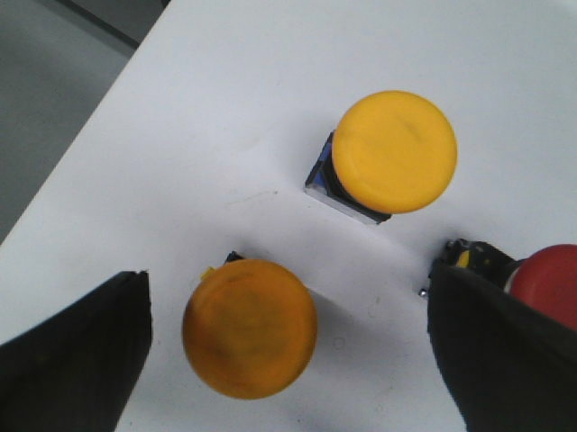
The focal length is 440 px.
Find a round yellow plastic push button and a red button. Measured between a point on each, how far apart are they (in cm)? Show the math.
Round yellow plastic push button: pixel (393, 141), depth: about 13.5 cm
Red button: pixel (545, 279), depth: about 13.2 cm
Difference in the image plane: about 6.1 cm
Depth difference = 13.5 - 13.2 = 0.3 cm
Distance = sqrt(difference in the image plane^2 + depth difference^2) = sqrt(6.1^2 + 0.3^2) = 6.1 cm
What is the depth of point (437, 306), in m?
0.109
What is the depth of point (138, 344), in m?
0.100
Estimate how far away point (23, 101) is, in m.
0.953
